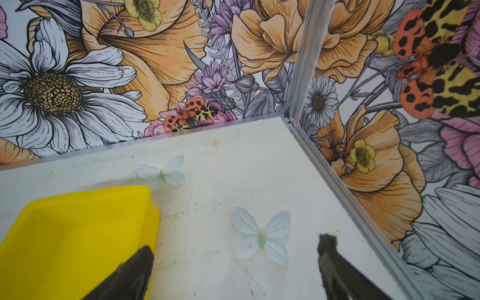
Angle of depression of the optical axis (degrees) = 45
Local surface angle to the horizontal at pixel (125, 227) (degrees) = 5
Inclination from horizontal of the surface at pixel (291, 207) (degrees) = 0
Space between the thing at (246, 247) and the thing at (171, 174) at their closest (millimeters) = 128
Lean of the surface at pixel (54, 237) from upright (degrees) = 1
